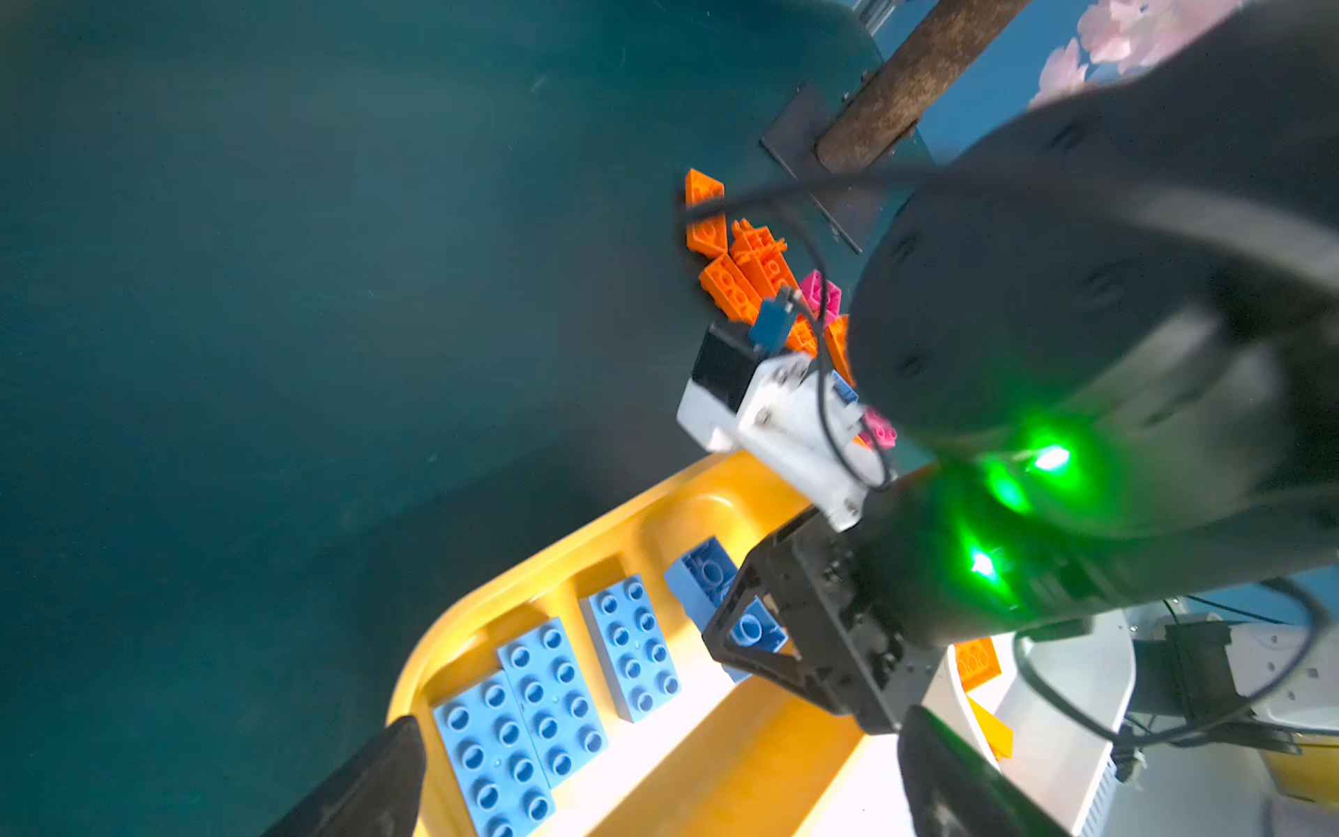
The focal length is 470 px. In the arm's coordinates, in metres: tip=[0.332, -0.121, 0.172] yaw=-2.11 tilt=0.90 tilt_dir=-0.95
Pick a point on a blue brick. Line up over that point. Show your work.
Blue brick: pixel (551, 690)
Going straight down, the gripper lands at: (512, 681)
Error right in the image ≈ 0.018 m
Error up in the image ≈ -0.004 m
Image right, in the arm's axes = (cos(yaw), sin(yaw)) = (cos(-2.11), sin(-2.11)) = (-0.513, -0.858)
Image up, in the arm's axes = (-sin(yaw), cos(yaw)) = (0.858, -0.513)
Move = error right × image right + error up × image up = 0.018 × (-0.513, -0.858) + (-0.004) × (0.858, -0.513) = (-0.013, -0.013) m
Target = tip + move = (0.332, -0.121) + (-0.013, -0.013) = (0.319, -0.134) m
Distance to move = √((-0.013)² + (-0.013)²) = 0.018 m
Lined up already (within 0.02 m)? 0.018 < 0.02, so yes
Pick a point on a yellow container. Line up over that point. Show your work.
Yellow container: pixel (736, 759)
Going straight down, the gripper lands at: (512, 681)
Error right in the image ≈ 0.133 m
Error up in the image ≈ -0.045 m
Image right, in the arm's axes = (cos(yaw), sin(yaw)) = (cos(-2.11), sin(-2.11)) = (-0.513, -0.858)
Image up, in the arm's axes = (-sin(yaw), cos(yaw)) = (0.858, -0.513)
Move = error right × image right + error up × image up = 0.133 × (-0.513, -0.858) + (-0.045) × (0.858, -0.513) = (-0.107, -0.091) m
Target = tip + move = (0.332, -0.121) + (-0.107, -0.091) = (0.225, -0.212) m
Distance to move = √((-0.107)² + (-0.091)²) = 0.140 m
Lined up already (within 0.02 m)? 0.140 ≥ 0.02, so no
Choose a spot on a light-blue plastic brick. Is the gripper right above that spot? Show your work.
Light-blue plastic brick: pixel (621, 620)
Going straight down, the gripper lands at: (512, 681)
Error right in the image ≈ 0.053 m
Error up in the image ≈ 0.025 m
Image right, in the arm's axes = (cos(yaw), sin(yaw)) = (cos(-2.11), sin(-2.11)) = (-0.513, -0.858)
Image up, in the arm's axes = (-sin(yaw), cos(yaw)) = (0.858, -0.513)
Move = error right × image right + error up × image up = 0.053 × (-0.513, -0.858) + 0.025 × (0.858, -0.513) = (-0.006, -0.058) m
Target = tip + move = (0.332, -0.121) + (-0.006, -0.058) = (0.326, -0.179) m
Distance to move = √((-0.006)² + (-0.058)²) = 0.058 m
Lined up (within 0.02 m)? 0.058 ≥ 0.02, so no
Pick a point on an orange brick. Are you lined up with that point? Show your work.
Orange brick: pixel (708, 242)
Going straight down, the gripper lands at: (512, 681)
Error right in the image ≈ 0.123 m
Error up in the image ≈ 0.285 m
Image right, in the arm's axes = (cos(yaw), sin(yaw)) = (cos(-2.11), sin(-2.11)) = (-0.513, -0.858)
Image up, in the arm's axes = (-sin(yaw), cos(yaw)) = (0.858, -0.513)
Move = error right × image right + error up × image up = 0.123 × (-0.513, -0.858) + 0.285 × (0.858, -0.513) = (0.181, -0.252) m
Target = tip + move = (0.332, -0.121) + (0.181, -0.252) = (0.513, -0.373) m
Distance to move = √(0.181² + (-0.252)²) = 0.310 m
Lined up (within 0.02 m)? 0.310 ≥ 0.02, so no
